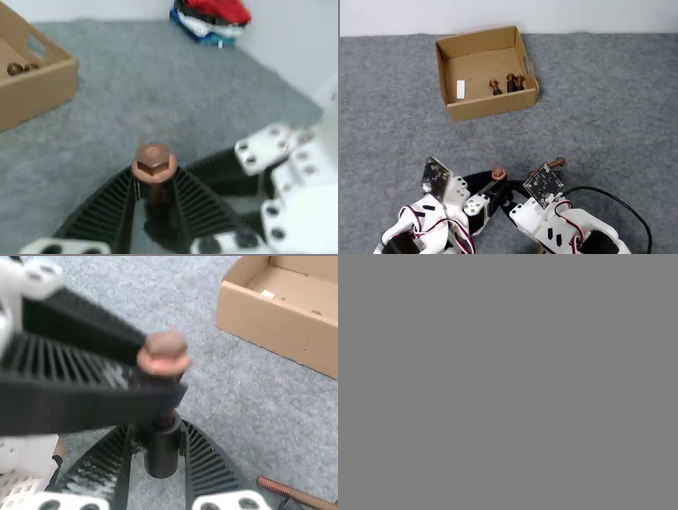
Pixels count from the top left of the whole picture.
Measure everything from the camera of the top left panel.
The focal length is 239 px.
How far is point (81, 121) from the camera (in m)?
0.25
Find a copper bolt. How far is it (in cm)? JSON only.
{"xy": [154, 161], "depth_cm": 11.2}
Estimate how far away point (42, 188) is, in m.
0.20
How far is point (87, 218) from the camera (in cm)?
8.5
